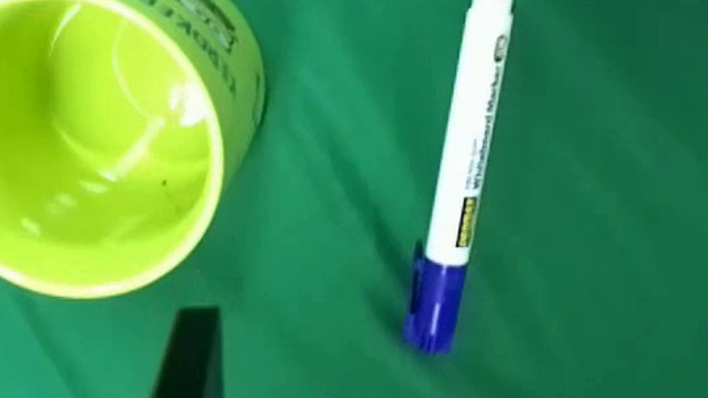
**Who's closer to the camera, point 321,263 or point 11,135?**
point 11,135

**30 inches — is point 139,218 closer than that to the camera? Yes or no?**
yes

**From this vantage point, how far off is the marker @ 463,159, in inches?**
13.2 inches

**Estimate the camera's range to point 201,143. Answer in inches.**
13.4 inches

**Looking at this photo, what's the depth of point 172,191, in inches?**
13.1 inches

